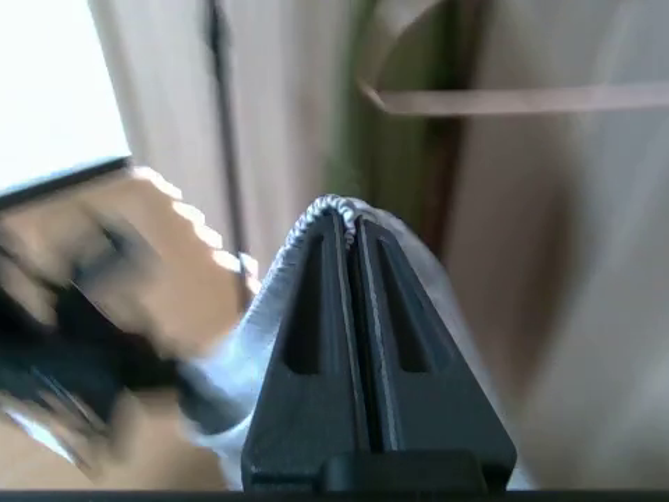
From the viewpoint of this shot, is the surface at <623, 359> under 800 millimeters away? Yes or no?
yes

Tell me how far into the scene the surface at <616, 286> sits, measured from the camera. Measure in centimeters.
It's about 53.0 centimeters away.

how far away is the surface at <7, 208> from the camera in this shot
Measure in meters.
Looks like 1.621 meters.

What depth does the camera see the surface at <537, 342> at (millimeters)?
651 millimeters or so.

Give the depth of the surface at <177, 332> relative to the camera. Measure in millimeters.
Somewhere near 1160 millimeters.

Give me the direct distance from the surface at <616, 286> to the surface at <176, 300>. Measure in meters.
The distance is about 1.052 meters.

